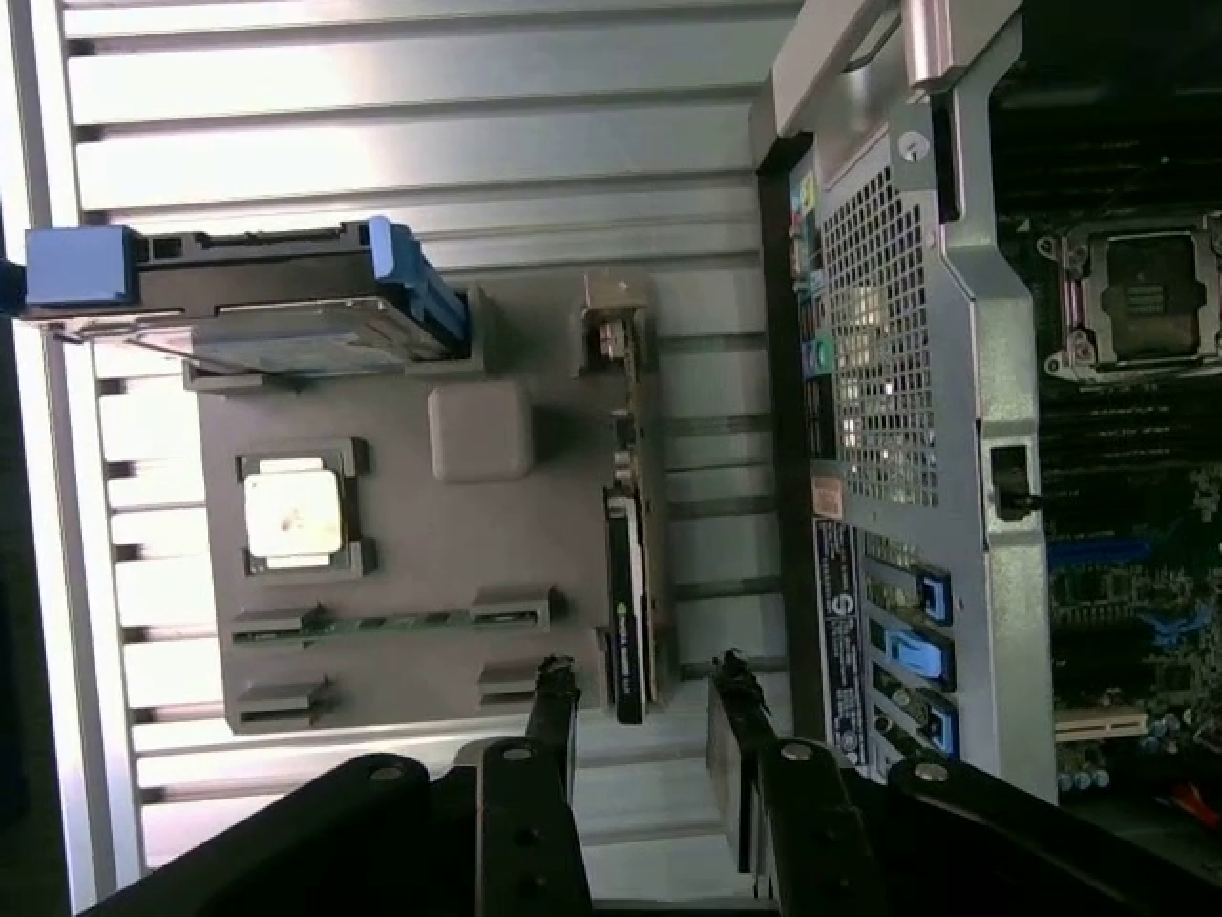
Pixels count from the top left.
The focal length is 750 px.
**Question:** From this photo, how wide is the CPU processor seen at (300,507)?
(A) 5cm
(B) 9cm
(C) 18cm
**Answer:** A

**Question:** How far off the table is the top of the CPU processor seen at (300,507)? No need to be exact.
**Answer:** 2cm

